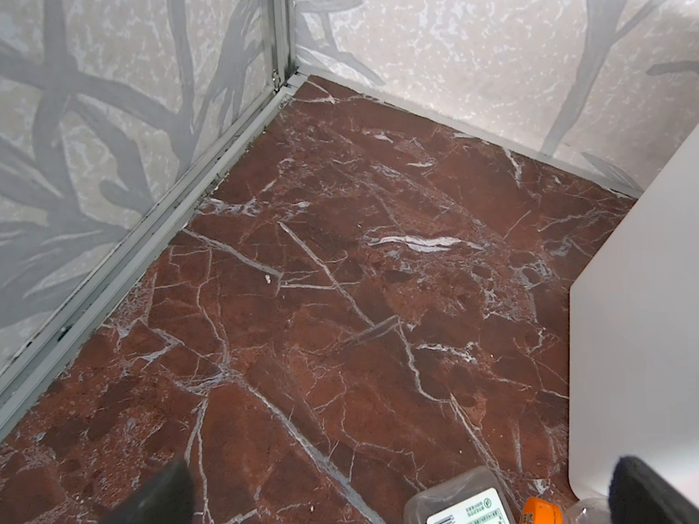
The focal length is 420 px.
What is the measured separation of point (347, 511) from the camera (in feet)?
1.016

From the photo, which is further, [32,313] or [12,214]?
[32,313]

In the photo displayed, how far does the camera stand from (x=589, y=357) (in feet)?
1.096

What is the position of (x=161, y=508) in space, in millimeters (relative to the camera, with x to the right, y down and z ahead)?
(-35, 44, 89)

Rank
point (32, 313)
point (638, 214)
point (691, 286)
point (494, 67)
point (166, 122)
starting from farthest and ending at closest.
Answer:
point (494, 67), point (166, 122), point (32, 313), point (638, 214), point (691, 286)

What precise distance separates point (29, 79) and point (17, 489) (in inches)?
10.31

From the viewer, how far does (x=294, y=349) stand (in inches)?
14.56

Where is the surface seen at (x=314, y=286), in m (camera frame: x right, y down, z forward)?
(-0.029, 0.021, 0.402)

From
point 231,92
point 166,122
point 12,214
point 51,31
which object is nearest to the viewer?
point 51,31

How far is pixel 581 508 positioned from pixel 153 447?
0.998ft

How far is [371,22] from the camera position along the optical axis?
529 mm

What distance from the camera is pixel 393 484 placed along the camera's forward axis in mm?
318

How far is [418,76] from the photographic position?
0.555m

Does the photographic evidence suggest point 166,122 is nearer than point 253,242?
No

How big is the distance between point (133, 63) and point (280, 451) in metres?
0.341

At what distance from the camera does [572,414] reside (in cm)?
33.9

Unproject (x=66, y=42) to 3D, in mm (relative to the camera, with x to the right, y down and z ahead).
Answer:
(-209, -155, 343)

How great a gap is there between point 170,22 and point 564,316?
1.538ft

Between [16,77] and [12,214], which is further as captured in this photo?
[12,214]

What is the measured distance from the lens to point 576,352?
361 mm

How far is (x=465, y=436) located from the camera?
33.8cm

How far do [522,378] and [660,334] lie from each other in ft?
0.454

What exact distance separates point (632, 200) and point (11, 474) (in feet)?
2.090
